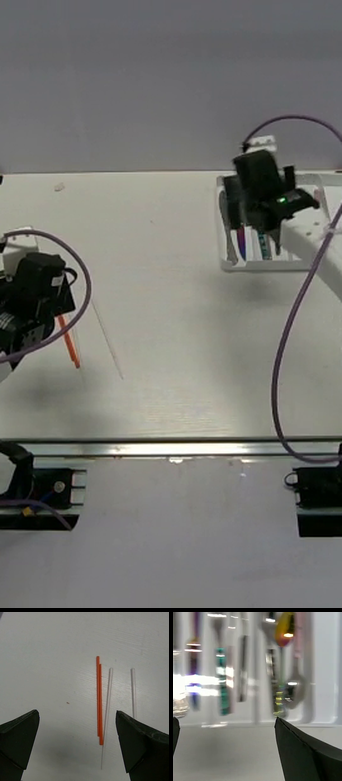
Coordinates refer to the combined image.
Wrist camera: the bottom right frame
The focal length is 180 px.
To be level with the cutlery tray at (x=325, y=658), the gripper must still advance 22.0 centimetres.
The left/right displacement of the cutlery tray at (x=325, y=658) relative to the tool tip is 19.3 centimetres to the right.
